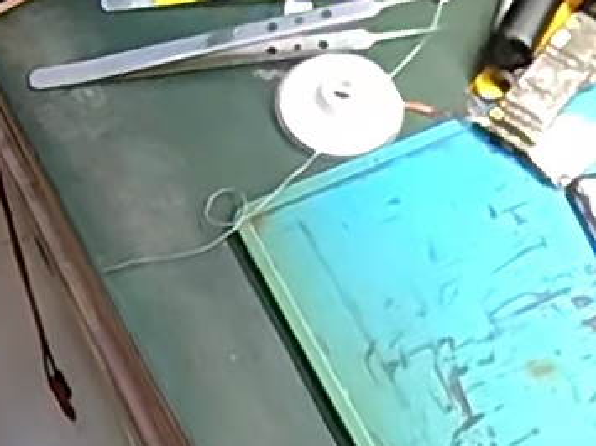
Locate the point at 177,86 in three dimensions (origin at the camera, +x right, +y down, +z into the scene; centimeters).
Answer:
(-4.6, -5.2, 36.2)

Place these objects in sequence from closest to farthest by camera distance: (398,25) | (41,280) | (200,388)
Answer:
(200,388)
(398,25)
(41,280)

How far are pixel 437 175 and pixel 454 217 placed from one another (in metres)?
0.017

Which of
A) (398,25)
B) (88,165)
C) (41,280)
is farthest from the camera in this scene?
(41,280)

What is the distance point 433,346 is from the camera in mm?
330

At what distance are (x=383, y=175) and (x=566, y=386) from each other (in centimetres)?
9.0

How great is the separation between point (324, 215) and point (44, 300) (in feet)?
0.743

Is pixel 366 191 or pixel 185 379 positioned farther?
pixel 366 191

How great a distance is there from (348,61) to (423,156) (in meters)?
0.046

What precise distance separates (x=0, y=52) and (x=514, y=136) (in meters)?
0.191

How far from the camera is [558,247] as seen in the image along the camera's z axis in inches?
13.86

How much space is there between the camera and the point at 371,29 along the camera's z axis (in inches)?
14.80

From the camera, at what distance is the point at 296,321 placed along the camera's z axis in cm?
32.7

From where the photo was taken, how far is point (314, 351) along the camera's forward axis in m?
0.323

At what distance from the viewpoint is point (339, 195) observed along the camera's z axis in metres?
0.351

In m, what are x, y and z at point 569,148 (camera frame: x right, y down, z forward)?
(0.093, -0.027, 0.366)

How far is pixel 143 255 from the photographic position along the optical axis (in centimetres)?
33.0

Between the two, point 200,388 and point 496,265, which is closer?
point 200,388

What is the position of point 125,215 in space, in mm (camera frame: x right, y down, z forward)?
(-61, -3, 336)

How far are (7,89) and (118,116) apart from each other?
0.045 metres

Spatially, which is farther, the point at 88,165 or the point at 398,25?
the point at 398,25

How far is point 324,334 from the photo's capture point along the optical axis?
32.7 cm

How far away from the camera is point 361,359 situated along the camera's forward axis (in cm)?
32.5
